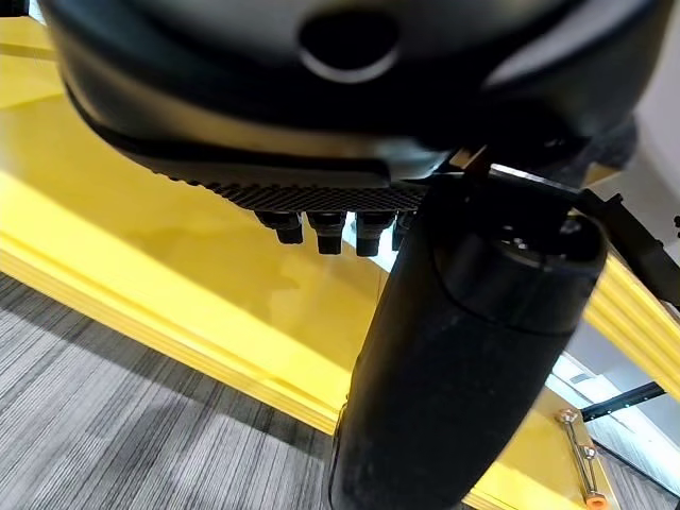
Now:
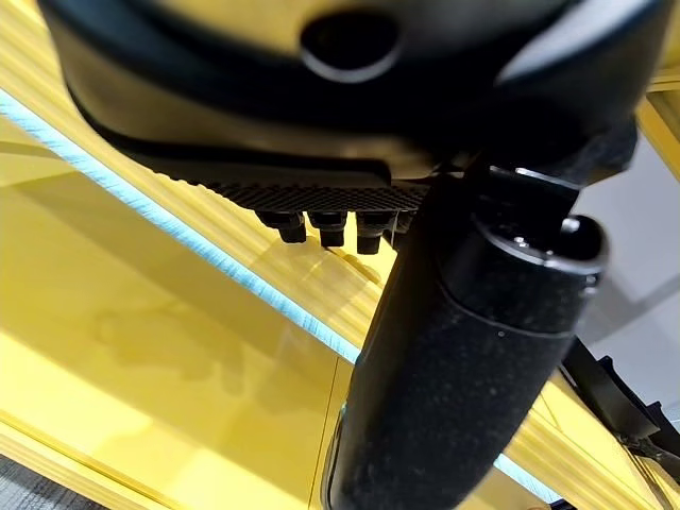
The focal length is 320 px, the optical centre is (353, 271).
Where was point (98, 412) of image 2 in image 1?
[186, 299]
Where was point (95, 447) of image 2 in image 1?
[188, 326]
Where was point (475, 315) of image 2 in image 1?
on the gripper
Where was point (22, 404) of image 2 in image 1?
[122, 289]
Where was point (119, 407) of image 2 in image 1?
[202, 296]
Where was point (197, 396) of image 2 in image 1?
[264, 293]
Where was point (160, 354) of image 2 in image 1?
[228, 256]
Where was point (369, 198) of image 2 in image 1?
on the gripper
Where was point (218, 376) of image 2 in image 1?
[279, 278]
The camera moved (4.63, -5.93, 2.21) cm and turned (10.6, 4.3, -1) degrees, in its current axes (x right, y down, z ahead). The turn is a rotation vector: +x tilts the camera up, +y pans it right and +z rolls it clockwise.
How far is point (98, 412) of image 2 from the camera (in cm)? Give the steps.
Match in image 1: (186, 299)
Lens distortion: small
Corrected for the turn = (186, 299) rotated by (-10.6, -4.3, 1) degrees = (147, 360)
Shift in y = 360 - 412 = -52 px
Pixels from centre = 360 - 271 = 89 px
Depth = (focal length * move down - pixels from centre * move ahead) / shift = (320 * (-5.93) - 89 * 2.21) / (-52) = (-1897.6 - 196.69) / (-52) = -2094.29 / (-52) = 40.3 cm
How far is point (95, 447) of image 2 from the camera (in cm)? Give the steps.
Match in image 1: (188, 326)
Lens distortion: small
Corrected for the turn = (188, 326) rotated by (-10.6, -4.3, 1) degrees = (145, 390)
Shift in y = 390 - 447 = -57 px
Pixels from centre = 390 - 271 = 119 px
Depth = (focal length * move down - pixels from centre * move ahead) / shift = (320 * (-5.93) - 119 * 2.21) / (-57) = (-1897.6 - 262.99) / (-57) = -2160.59 / (-57) = 37.9 cm
